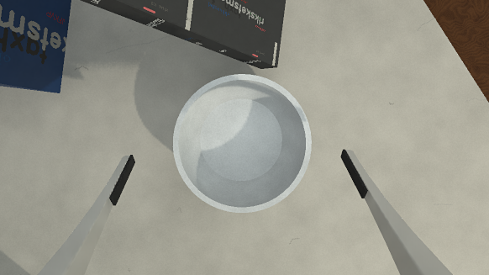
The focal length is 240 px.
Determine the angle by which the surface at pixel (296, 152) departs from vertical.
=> about 13 degrees
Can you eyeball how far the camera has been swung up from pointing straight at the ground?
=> about 4 degrees
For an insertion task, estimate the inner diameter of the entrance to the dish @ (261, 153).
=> about 74 mm
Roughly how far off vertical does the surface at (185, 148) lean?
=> about 11 degrees
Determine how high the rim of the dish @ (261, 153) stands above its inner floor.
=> about 29 mm
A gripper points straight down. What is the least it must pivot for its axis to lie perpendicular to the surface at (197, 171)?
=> about 74 degrees
